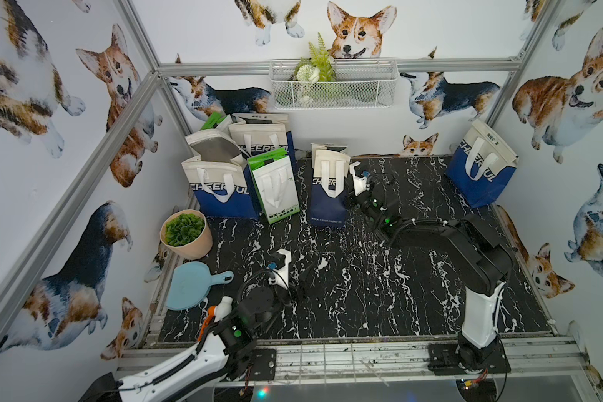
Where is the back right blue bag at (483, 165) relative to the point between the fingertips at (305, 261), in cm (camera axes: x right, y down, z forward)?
59.3, -27.7, 18.5
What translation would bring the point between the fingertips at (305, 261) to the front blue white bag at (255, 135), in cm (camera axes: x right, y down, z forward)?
-18.7, -38.2, 19.7
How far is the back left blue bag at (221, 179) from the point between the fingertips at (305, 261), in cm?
35.9
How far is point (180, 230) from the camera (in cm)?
89.3
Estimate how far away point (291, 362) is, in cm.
76.5
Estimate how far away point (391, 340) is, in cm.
80.9
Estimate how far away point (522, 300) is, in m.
0.860
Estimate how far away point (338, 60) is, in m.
0.943
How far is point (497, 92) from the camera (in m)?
1.047
